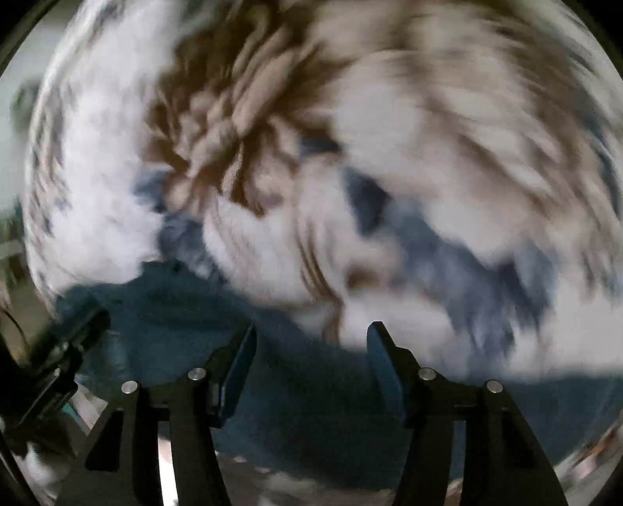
Query: the camera and the spot at (493, 391) more than 3 cm apart? (Y/N)
Result: Y
Query: Between the spot at (373, 339) and the spot at (417, 409), which is further from where the shot was taken?
Result: the spot at (373, 339)
Query: Tell me how far into the scene the spot at (485, 389) sits, measured from the camera.
Result: ~6.1 cm
Query: How far is the spot at (448, 445) from where the picture was taken?
Result: ~4.3 cm
Query: Is distance camera to the spot at (394, 361) smaller than 4.1 cm? (Y/N)
Result: N
Query: distance from camera to the spot at (317, 473)?
Result: ~9.6 cm
